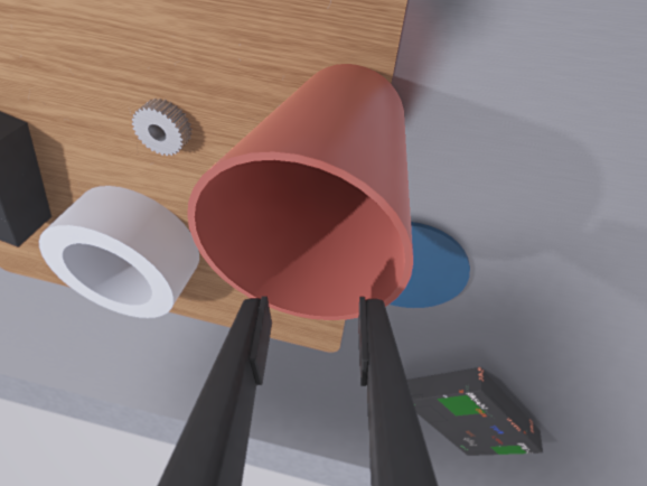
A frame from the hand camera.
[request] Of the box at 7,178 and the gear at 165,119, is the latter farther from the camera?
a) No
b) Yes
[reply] a
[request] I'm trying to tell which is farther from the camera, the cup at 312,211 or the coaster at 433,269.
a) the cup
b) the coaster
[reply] b
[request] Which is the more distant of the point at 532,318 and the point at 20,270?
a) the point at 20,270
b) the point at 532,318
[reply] a
